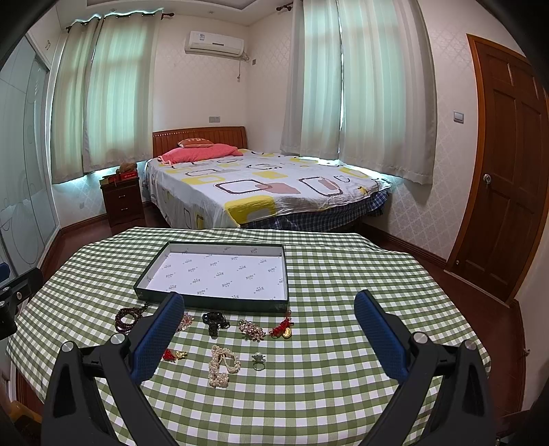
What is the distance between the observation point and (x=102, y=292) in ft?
1.270

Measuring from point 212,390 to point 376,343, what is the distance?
0.879 feet

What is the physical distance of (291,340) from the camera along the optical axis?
0.330 m

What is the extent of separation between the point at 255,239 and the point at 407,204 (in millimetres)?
1447

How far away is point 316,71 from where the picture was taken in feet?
5.195

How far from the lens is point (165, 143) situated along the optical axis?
2212mm

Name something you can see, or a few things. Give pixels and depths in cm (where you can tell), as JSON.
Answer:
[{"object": "brown bead bracelet", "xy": [126, 319]}, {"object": "wooden door", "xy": [511, 178]}, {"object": "pearl string", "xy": [222, 366]}, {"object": "ring", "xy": [258, 360]}, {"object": "dark green tray", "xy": [213, 303], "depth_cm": 37.8}, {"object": "red tassel charm", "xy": [173, 355], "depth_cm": 28.2}]

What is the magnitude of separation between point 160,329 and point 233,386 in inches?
9.63

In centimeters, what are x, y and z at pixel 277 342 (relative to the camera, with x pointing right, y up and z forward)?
(1.8, -18.2, 32.5)

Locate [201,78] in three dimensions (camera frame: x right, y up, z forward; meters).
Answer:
(-0.890, 2.149, 2.165)

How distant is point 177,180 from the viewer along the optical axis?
1.165 metres

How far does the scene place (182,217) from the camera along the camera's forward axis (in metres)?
1.155

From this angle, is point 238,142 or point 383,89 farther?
point 238,142

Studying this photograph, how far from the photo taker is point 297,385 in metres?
0.250

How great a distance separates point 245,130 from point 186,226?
2.331 metres

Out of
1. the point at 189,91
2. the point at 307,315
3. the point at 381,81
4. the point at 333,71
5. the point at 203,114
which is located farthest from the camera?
the point at 203,114

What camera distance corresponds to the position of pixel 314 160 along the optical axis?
200.4 centimetres
